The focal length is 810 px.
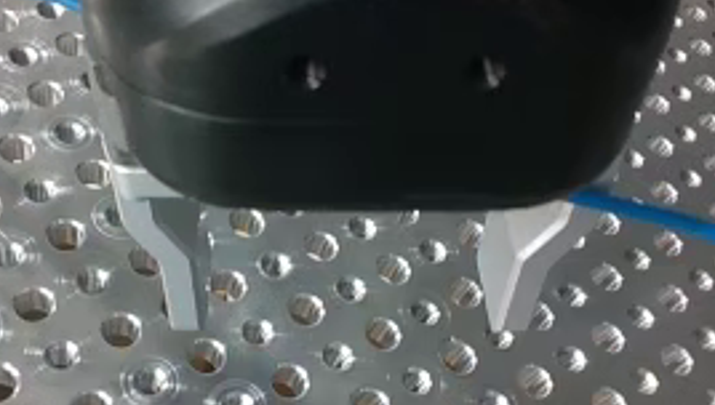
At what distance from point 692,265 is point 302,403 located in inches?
5.14

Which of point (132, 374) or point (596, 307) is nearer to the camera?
point (132, 374)

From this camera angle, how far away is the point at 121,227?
0.194m

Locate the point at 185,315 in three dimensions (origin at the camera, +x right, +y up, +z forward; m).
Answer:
(-0.036, -0.024, 0.169)

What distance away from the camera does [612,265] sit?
0.777ft

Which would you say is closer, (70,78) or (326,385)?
(326,385)

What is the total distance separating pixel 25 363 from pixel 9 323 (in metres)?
0.010

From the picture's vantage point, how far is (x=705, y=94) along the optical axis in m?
0.299

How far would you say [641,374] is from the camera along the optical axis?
0.217 metres

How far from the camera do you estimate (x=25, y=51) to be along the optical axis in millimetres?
219

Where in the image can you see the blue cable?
(705, 230)

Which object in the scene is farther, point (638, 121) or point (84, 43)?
point (638, 121)

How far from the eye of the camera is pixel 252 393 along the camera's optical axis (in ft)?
0.588

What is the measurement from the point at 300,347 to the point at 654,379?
96 mm

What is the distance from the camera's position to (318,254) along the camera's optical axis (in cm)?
20.8

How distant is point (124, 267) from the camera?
0.188 m

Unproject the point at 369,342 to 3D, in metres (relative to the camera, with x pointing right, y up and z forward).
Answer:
(0.003, -0.034, 0.197)

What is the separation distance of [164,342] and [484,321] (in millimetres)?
83
